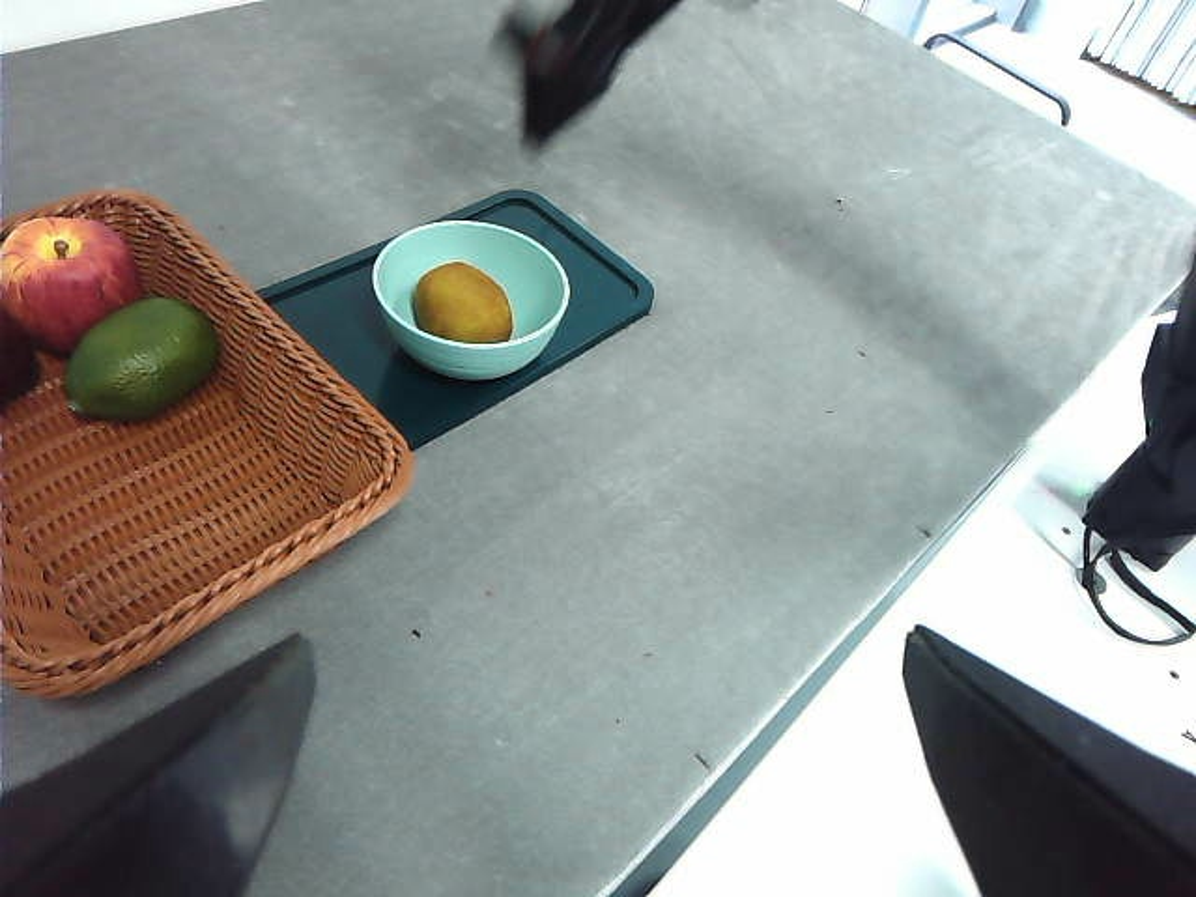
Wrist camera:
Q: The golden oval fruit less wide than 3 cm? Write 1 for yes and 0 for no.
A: 0
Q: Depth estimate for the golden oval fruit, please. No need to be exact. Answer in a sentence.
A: The golden oval fruit sits 53 cm from the camera.
